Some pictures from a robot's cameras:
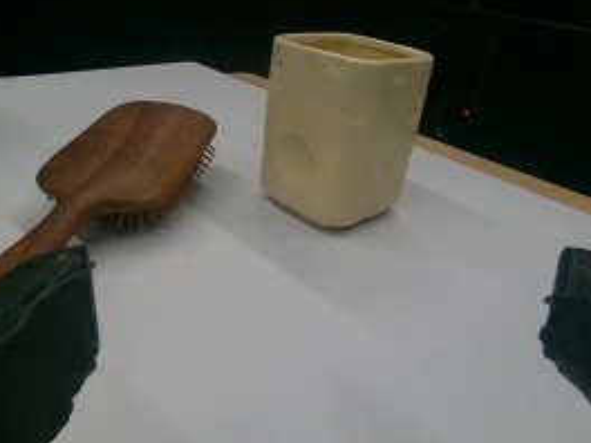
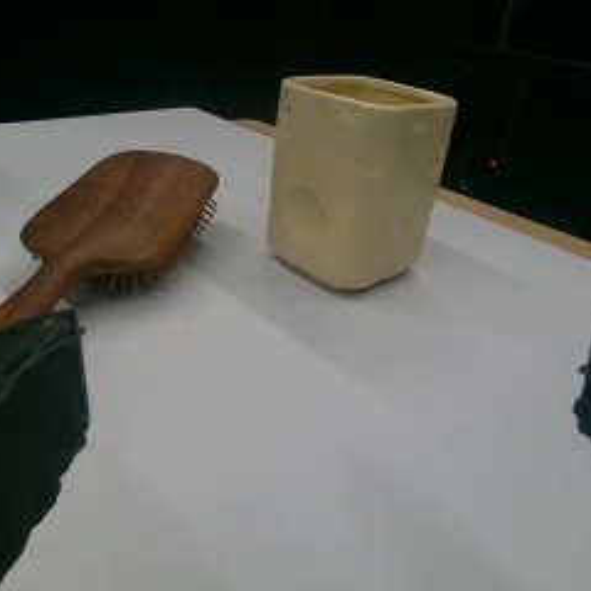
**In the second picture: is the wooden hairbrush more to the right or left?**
left

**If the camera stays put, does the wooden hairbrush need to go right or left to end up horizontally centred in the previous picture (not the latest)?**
right

